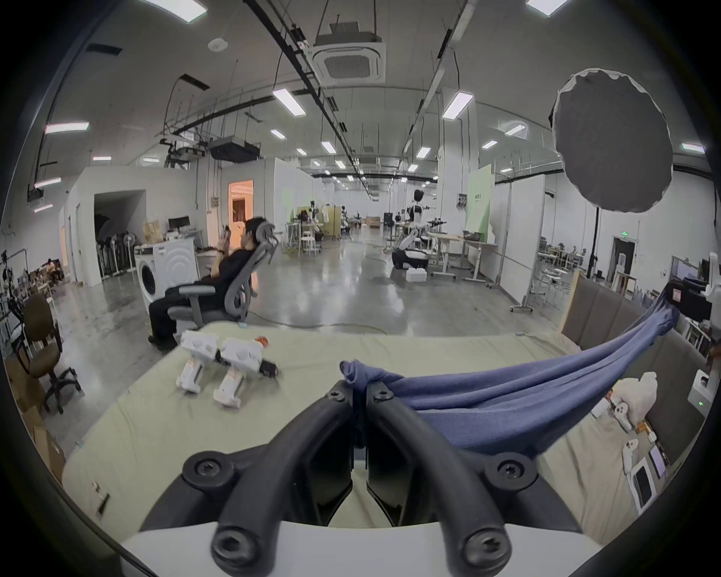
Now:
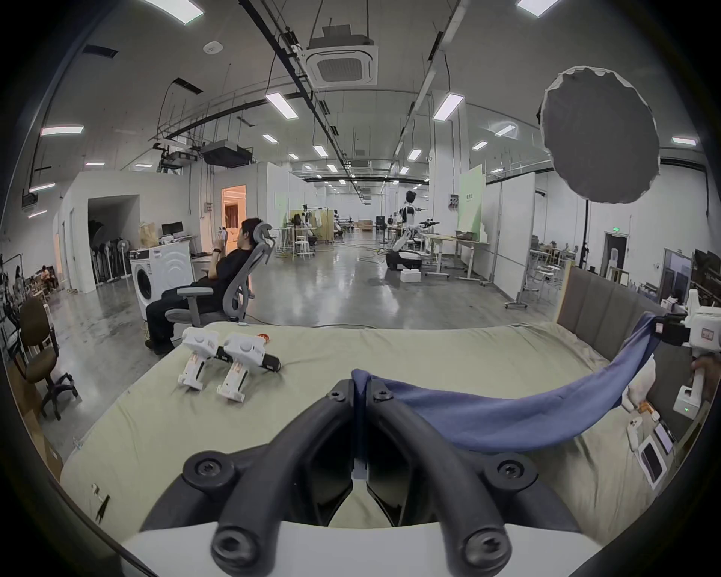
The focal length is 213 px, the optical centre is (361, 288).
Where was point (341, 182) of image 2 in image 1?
[350, 178]
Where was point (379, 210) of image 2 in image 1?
[387, 206]
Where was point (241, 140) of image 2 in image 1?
[249, 136]
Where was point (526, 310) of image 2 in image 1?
[532, 315]
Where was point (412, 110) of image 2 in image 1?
[421, 107]
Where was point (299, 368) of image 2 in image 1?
[296, 374]
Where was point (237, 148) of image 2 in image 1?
[244, 143]
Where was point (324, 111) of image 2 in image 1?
[332, 108]
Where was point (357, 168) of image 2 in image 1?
[366, 165]
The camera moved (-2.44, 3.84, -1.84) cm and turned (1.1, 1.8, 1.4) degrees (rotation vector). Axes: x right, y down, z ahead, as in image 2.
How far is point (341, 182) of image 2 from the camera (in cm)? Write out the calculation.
In image 1: (350, 178)
Lens distortion: too large to triangulate
Depth by eye ~ 660.0 cm
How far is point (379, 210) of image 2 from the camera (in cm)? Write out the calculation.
In image 1: (387, 206)
Lens distortion: small
With the camera's turn undone = (387, 206) rotated by (-1.1, -1.8, -1.4) degrees = (378, 210)
Shift in x = 378 - 379 = -1 px, too small to triangulate
Depth by eye ~ 685.9 cm
